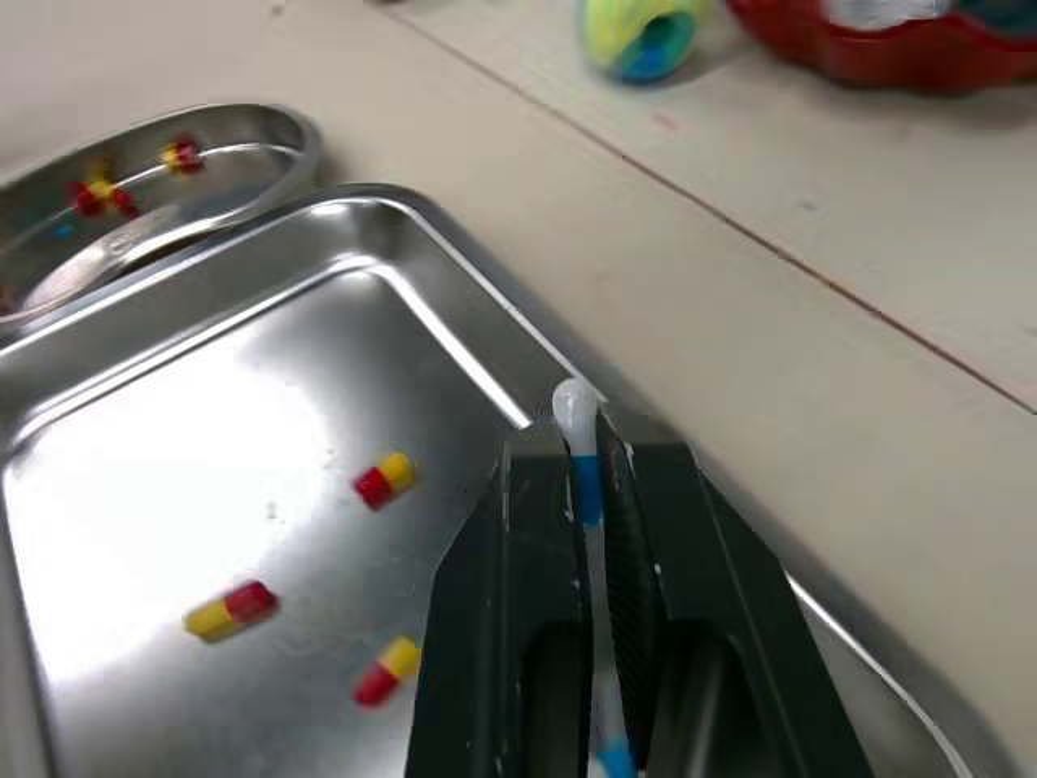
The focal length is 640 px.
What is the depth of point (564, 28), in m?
0.375
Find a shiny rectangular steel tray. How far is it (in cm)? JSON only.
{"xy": [196, 412], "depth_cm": 22.7}
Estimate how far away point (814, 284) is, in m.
0.230
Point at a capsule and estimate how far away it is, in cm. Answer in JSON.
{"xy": [250, 603], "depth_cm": 17.7}
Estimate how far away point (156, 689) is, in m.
0.168
